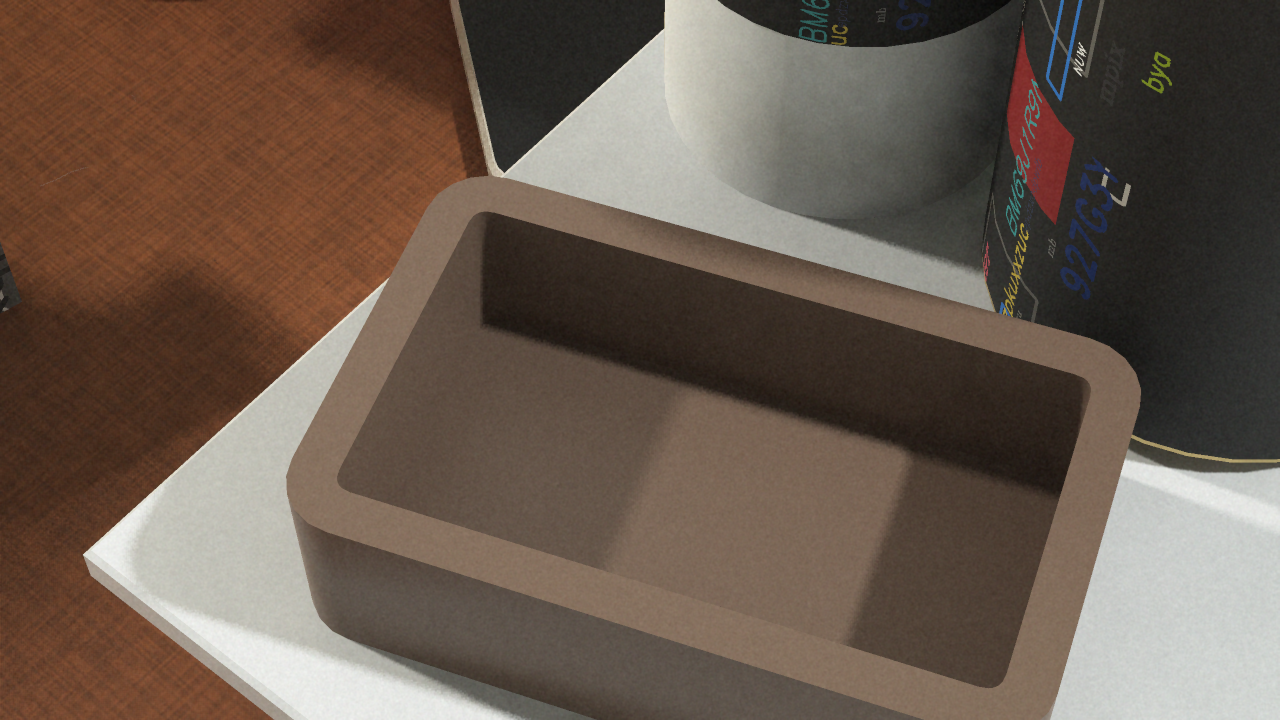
**Question:** Assess if point <432, 633> is at a larger distance from the camera than point <327, 328>. True or false?
**Answer:** false

**Question:** For the log: distance between the tray near <704, 475> and point <923, 130>?
**Answer:** Going straight from the tray near <704, 475> to point <923, 130> covers 6.6 centimeters.

**Question:** Report the depth value at the tray near <704, 475>.
**Answer:** Along the camera's viewing axis, the tray near <704, 475> is 34.3 centimeters out.

**Question:** Between point <432, 633> and point <543, 104>, how far is it?
**Answer:** From point <543, 104> to point <432, 633> it is 32.0 centimeters.

